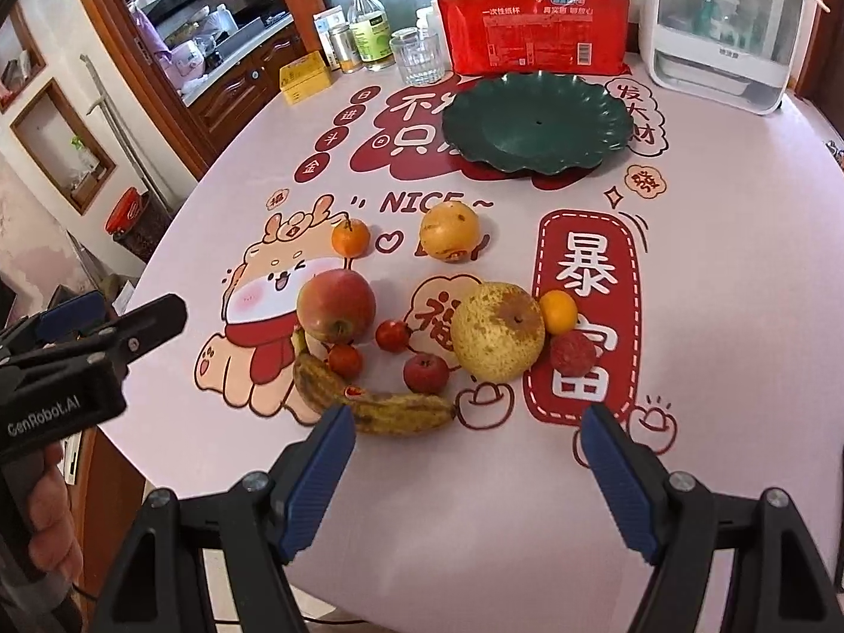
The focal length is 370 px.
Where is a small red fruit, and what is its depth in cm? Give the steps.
Location: (424, 371)
Opposite edges: (403, 373), (449, 373)
Span in the image = 449 - 403 = 46 px
Real span ≈ 3.4 cm
Depth = focal length × real span / span in the image = 370 × 3.4 / 46 = 27.3 cm
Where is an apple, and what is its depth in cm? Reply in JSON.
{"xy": [335, 303], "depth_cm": 27.5}
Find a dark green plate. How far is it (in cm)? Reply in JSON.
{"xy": [544, 122], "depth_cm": 41.6}
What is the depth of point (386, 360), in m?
0.301
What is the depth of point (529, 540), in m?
0.218
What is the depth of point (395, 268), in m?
0.346
